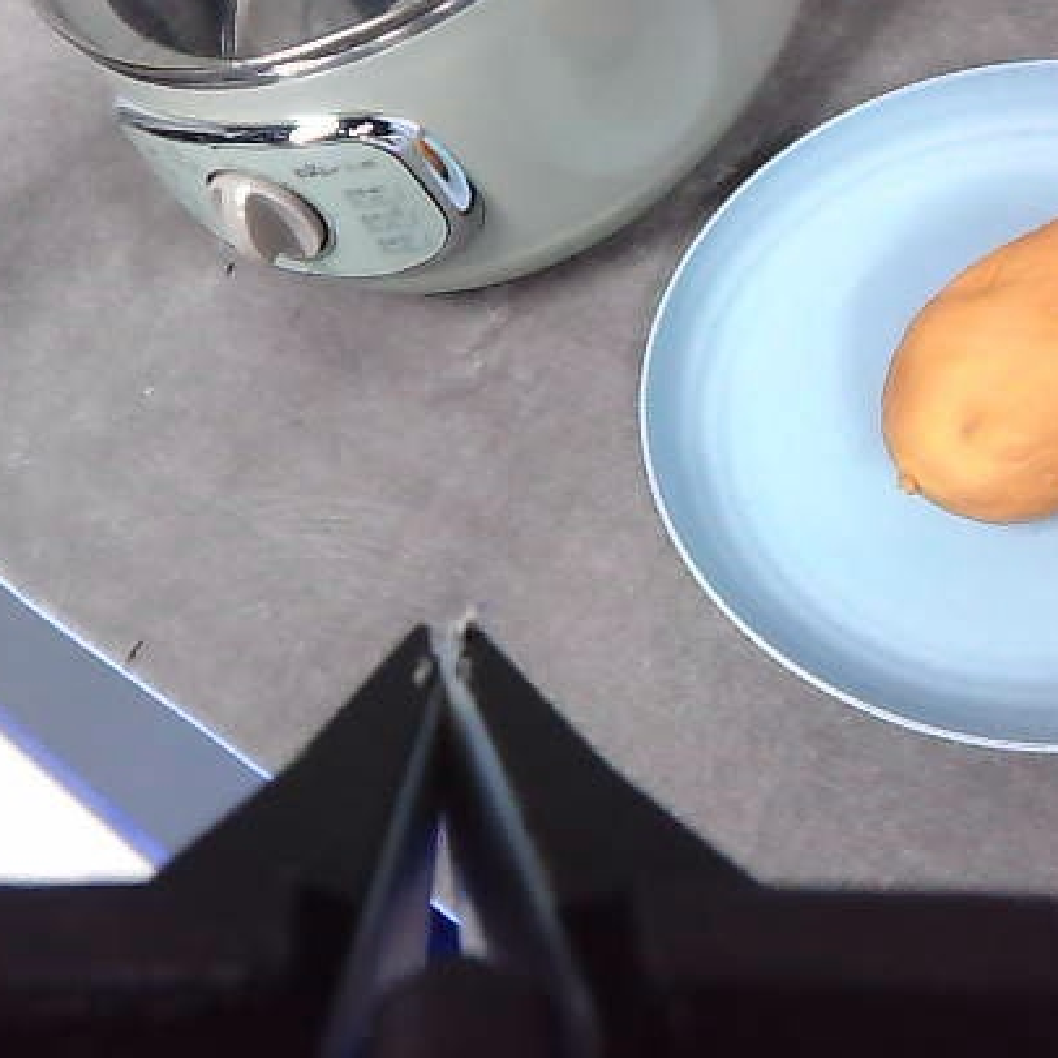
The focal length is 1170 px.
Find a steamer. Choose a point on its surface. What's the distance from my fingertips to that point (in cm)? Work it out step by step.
Where the fingertips would meet: at (444, 655), depth: about 13.4 cm
Steamer: at (582, 97), depth: about 33.2 cm
Ahead = object depth - fingertip depth = 33.2 - 13.4 = 19.8 cm
Right of the fingertips: about 3.9 cm
Down from the fingertips: about -11.9 cm
Distance = sqrt(ahead^2 + right^2 + down^2) = sqrt(19.8^2 + 3.9^2 + (-11.9)^2) = 23.4 cm
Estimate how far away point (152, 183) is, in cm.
52.0
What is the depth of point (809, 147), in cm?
36.7
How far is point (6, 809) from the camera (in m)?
0.432
